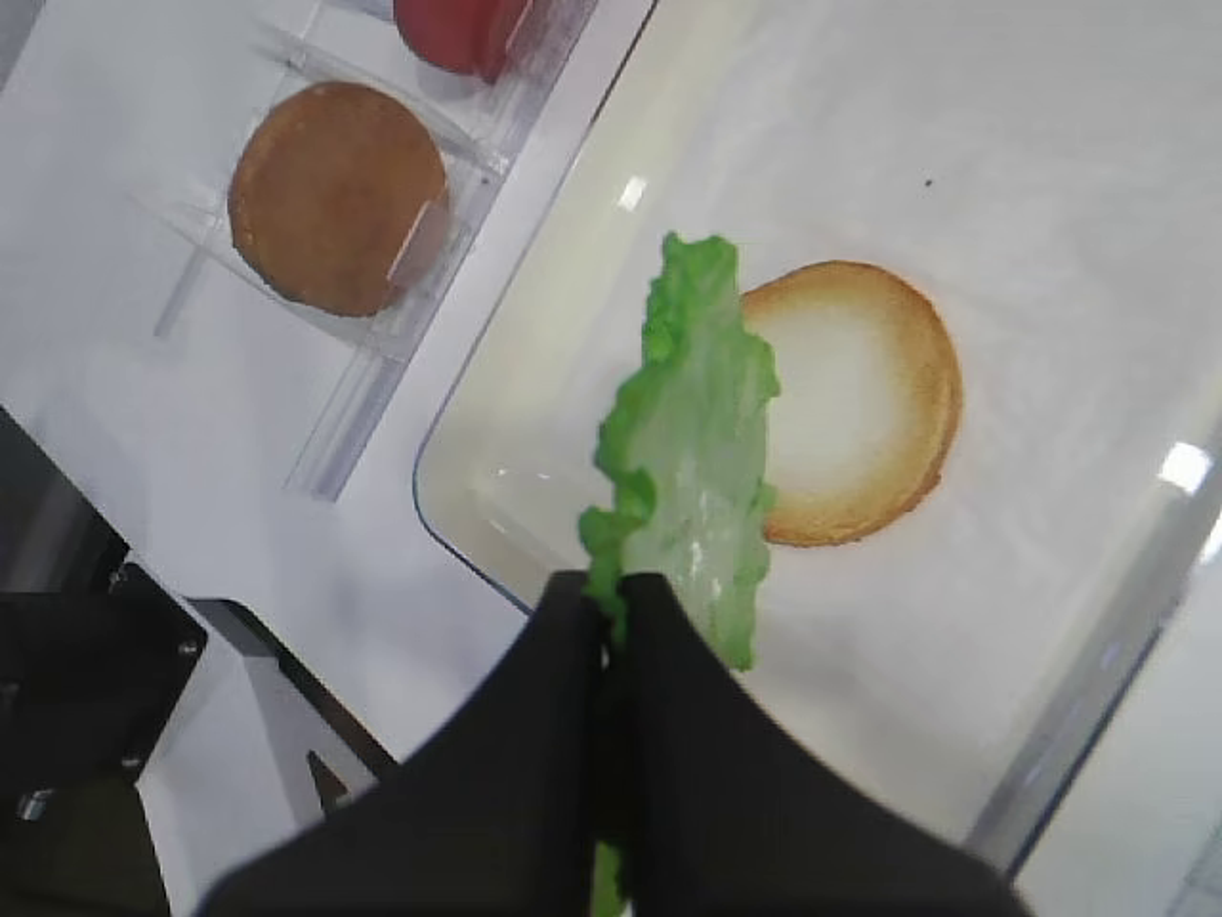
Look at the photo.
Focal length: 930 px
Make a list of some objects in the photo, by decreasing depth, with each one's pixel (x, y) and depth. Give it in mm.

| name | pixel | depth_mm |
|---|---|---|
| clear plastic holder | [480, 146] | 427 |
| round bread slice | [327, 193] | 371 |
| white tray | [1045, 172] | 303 |
| round bread slice | [863, 421] | 299 |

